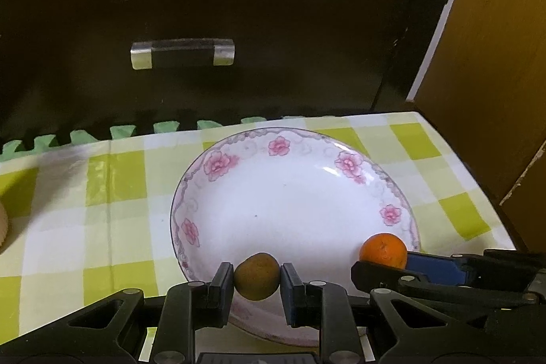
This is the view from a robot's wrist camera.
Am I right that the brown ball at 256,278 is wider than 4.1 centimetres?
nope
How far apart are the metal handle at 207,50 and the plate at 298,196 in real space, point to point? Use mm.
149 millimetres
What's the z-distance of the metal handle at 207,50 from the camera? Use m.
0.231 metres
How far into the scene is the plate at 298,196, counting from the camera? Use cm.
25.1 centimetres
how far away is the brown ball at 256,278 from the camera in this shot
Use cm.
14.0 centimetres
